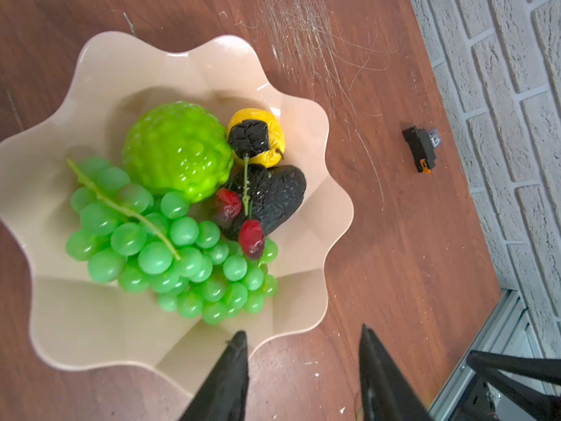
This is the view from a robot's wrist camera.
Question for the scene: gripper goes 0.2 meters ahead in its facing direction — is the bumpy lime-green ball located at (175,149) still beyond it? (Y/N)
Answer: N
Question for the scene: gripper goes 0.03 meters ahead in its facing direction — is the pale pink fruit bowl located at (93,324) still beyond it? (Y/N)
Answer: Y
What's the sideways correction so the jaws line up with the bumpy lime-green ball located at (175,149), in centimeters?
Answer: From here, 8.4 centimeters left.
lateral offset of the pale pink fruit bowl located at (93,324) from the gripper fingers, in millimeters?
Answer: Should be 130 millimeters left.
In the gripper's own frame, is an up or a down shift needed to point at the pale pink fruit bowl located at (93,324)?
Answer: It's down in the gripper's frame.
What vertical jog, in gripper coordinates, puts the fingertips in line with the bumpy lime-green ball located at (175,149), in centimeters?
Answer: You'd move 2.6 centimeters up.
